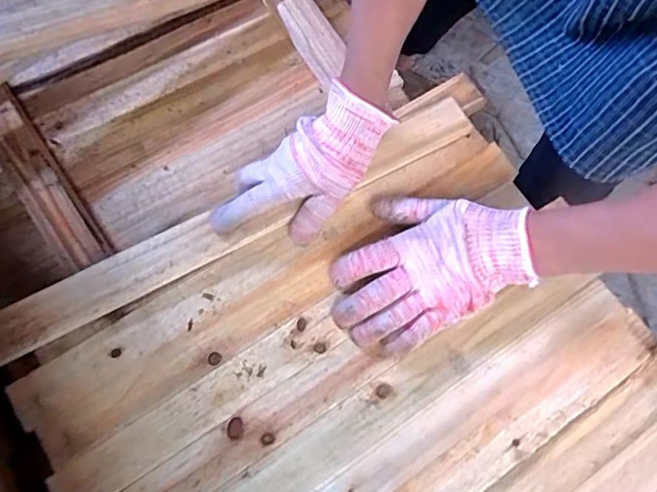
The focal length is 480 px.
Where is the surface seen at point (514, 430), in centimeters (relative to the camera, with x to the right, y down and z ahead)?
(16.1, 16.0, 42.0)

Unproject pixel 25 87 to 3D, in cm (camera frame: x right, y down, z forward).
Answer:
(-34.1, -17.8, 54.3)

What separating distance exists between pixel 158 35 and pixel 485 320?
490 millimetres

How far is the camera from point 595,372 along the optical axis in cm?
43.8

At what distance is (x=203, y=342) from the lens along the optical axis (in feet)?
1.402

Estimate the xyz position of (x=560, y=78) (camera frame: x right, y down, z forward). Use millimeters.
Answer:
(278, -201, 583)

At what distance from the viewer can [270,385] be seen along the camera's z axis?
419 millimetres

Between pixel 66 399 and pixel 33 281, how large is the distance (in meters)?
0.149

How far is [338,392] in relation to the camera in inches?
16.58

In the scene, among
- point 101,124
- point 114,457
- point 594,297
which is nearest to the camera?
point 114,457

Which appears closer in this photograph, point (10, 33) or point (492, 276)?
point (492, 276)

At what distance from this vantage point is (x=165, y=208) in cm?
52.1

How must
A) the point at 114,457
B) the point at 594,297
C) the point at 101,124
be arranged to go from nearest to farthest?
the point at 114,457 → the point at 594,297 → the point at 101,124

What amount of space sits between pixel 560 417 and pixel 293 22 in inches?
19.56

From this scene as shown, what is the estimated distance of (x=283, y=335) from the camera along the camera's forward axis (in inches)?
17.03

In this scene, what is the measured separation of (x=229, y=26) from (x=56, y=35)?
0.632 feet

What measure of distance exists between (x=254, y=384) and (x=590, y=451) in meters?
0.297

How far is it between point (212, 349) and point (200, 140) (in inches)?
9.62

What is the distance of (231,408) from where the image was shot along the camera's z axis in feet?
1.355

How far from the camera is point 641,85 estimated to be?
0.477m

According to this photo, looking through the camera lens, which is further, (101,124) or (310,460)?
(101,124)

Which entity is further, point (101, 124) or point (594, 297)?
point (101, 124)

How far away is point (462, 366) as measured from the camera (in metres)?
0.433
